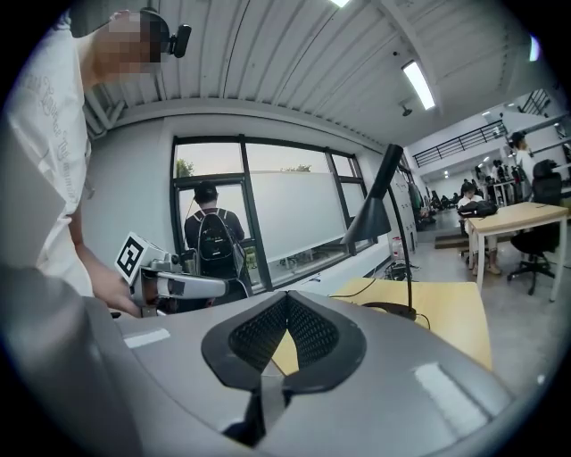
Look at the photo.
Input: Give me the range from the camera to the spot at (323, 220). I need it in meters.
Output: Looks like 2.195 meters.
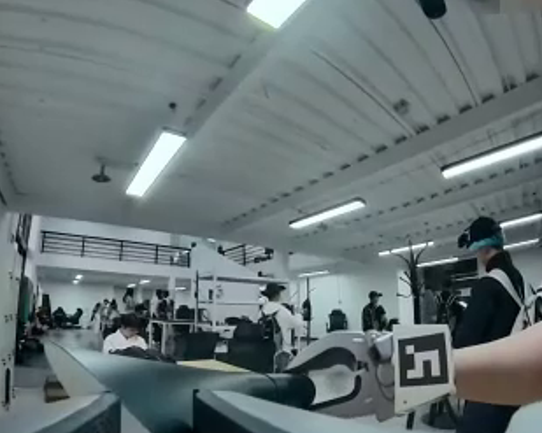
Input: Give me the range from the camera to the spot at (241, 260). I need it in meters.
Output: Looks like 4.998 meters.
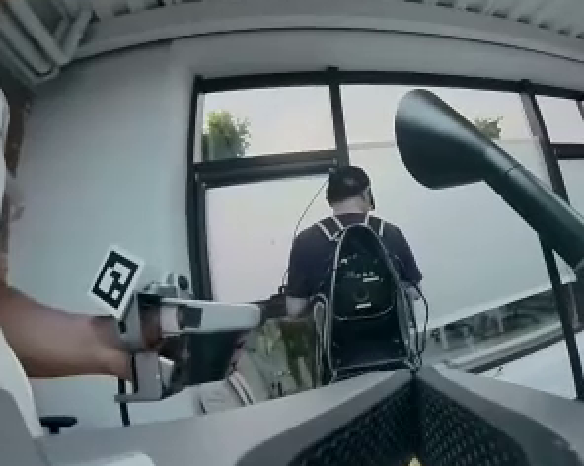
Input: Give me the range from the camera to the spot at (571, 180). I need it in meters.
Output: Looks like 1.697 meters.
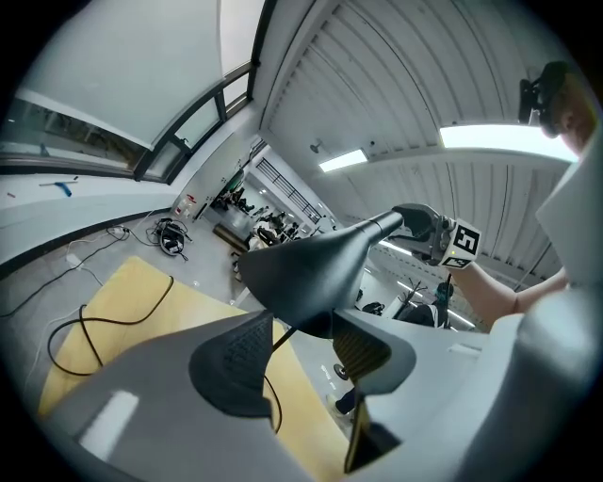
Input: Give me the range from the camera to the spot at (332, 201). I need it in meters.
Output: Looks like 4.363 meters.
